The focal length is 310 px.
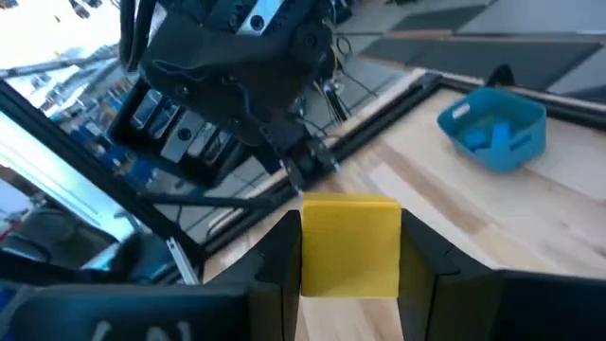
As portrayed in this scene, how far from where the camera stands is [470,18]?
3.299 meters

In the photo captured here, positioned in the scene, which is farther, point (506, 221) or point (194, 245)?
point (194, 245)

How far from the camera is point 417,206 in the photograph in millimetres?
510

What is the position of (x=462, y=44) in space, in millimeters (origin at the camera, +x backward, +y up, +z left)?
(-2961, 1256, -1540)

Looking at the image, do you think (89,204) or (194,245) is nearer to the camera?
(194,245)

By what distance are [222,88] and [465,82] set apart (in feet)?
2.183

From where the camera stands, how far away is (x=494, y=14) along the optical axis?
9.977ft

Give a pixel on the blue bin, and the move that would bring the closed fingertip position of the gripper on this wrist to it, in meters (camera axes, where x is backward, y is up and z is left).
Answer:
[492, 128], offset (-0.408, 0.096, -0.310)

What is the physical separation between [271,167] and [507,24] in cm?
286.0

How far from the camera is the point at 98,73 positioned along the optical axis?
12.829 feet

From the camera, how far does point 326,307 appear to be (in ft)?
1.525

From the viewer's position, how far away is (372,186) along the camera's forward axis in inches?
24.28

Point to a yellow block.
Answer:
[350,241]

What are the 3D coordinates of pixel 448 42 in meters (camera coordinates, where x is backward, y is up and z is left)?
(-3.199, 1.385, -1.513)

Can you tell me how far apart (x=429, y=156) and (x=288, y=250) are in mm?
567

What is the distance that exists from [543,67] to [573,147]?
2.131 metres

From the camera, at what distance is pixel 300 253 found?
91mm

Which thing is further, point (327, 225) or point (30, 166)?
point (30, 166)

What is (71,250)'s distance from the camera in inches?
70.33
